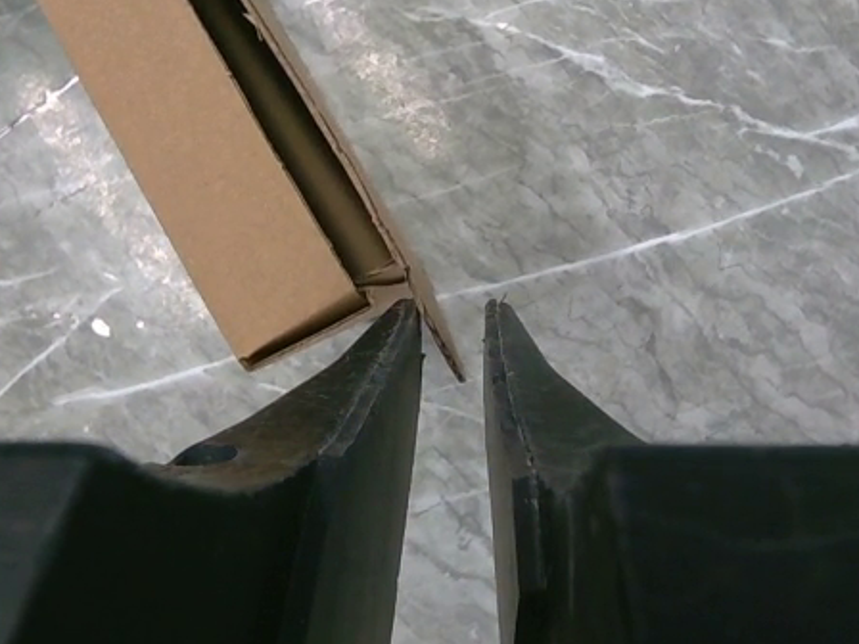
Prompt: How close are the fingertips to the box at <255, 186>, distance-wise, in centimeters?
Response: That's about 5.0 cm.

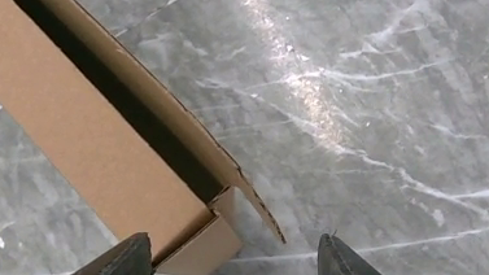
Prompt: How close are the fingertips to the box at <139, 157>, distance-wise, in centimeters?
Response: That's about 5.2 cm.

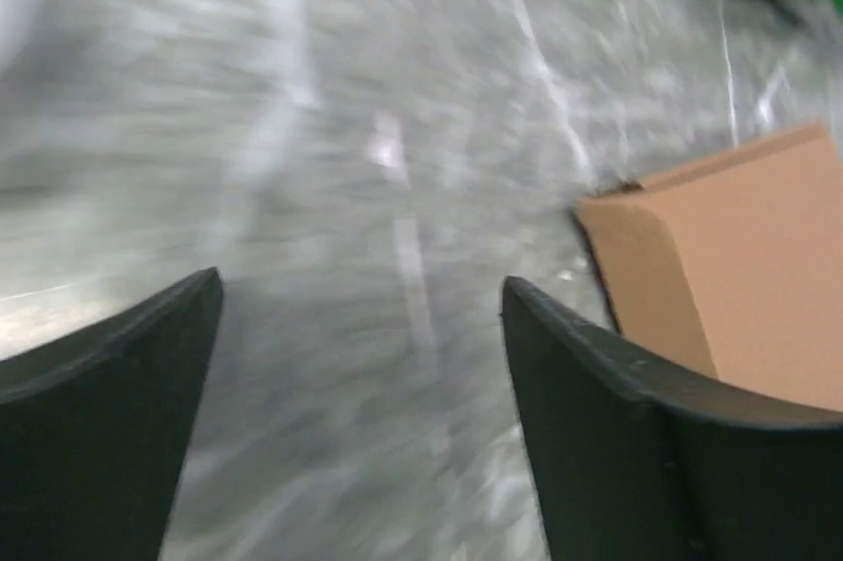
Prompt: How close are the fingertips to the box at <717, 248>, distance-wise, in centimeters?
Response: That's about 15.4 cm.

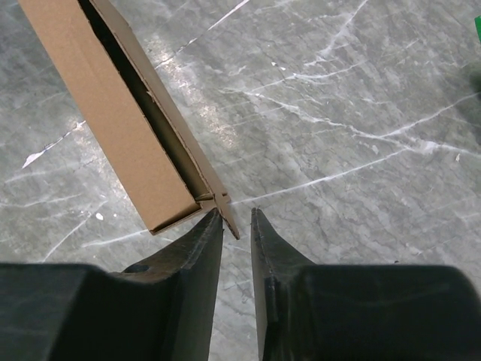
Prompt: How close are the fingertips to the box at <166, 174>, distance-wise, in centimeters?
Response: That's about 4.2 cm.

